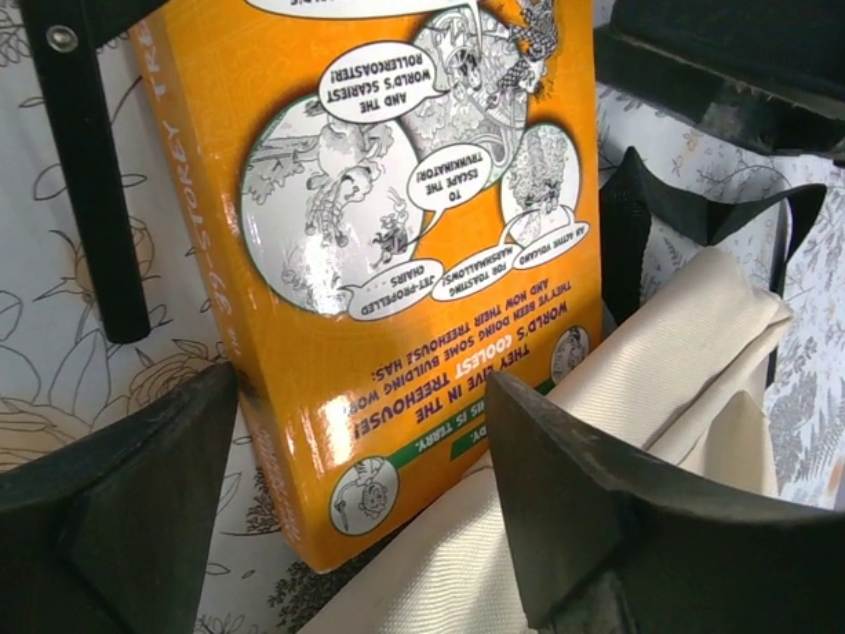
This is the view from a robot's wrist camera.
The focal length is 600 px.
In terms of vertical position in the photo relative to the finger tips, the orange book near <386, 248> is further up.
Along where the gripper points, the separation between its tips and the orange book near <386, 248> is 2.5 cm.
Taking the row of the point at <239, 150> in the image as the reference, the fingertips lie below it.
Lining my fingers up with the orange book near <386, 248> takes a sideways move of 0.7 cm to the right.
